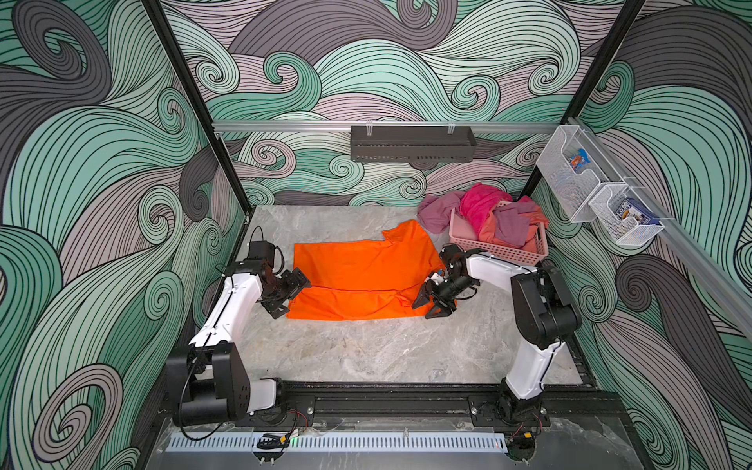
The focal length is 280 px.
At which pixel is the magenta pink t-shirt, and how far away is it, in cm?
(478, 202), 108.9 cm
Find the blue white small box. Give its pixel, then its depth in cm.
(629, 207), 68.0 cm
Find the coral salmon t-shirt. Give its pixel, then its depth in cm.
(536, 219), 108.6 cm
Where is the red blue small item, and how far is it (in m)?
(581, 157), 0.841 m
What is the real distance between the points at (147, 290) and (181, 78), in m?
0.611
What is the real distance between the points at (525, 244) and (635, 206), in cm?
40.4
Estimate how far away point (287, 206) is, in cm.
125.9
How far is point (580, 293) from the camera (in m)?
0.915
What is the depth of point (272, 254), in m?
0.726
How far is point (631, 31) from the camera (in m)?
0.742
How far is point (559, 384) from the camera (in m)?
0.802
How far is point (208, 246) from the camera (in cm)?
98.8
